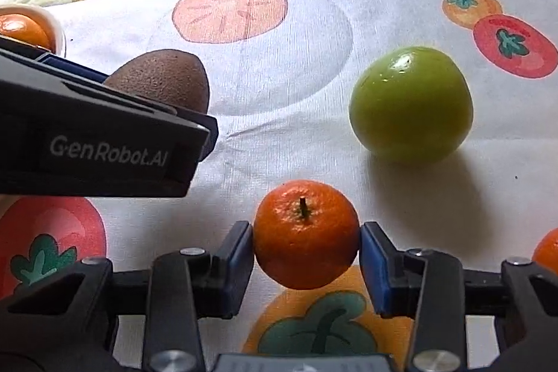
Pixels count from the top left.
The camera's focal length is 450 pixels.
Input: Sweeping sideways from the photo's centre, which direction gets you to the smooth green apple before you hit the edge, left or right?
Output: right
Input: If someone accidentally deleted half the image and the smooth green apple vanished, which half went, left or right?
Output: right
